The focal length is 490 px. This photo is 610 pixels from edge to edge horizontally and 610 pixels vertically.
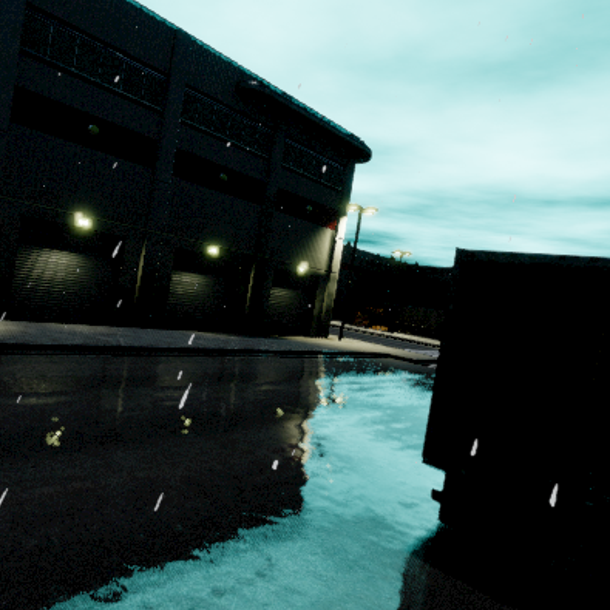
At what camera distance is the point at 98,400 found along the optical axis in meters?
11.0

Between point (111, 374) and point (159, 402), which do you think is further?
point (111, 374)

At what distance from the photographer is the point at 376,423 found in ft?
45.4

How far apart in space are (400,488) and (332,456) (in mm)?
1592

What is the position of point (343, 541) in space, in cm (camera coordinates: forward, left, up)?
(671, -48, -314)

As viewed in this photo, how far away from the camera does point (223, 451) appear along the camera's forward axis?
9.22m

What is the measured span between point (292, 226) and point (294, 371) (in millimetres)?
14502

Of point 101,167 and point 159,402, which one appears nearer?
point 159,402

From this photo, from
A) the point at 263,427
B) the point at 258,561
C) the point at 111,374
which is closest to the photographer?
the point at 258,561

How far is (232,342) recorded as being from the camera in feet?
81.5

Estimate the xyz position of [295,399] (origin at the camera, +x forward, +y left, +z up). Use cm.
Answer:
(1513, 34, -288)

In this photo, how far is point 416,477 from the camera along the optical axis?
992cm

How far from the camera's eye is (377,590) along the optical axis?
5.72m

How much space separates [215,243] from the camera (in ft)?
90.4

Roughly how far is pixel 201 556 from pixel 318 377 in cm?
1456

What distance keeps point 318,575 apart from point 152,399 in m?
7.44

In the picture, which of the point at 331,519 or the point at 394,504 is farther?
the point at 394,504

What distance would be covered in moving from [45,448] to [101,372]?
252 inches

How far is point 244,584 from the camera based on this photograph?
5.26 meters

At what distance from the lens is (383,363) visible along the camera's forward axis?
1150 inches

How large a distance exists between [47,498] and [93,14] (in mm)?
21511

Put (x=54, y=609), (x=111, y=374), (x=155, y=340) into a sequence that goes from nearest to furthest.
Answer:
(x=54, y=609), (x=111, y=374), (x=155, y=340)

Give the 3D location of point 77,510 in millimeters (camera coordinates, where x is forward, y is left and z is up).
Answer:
(5991, 2892, -2622)
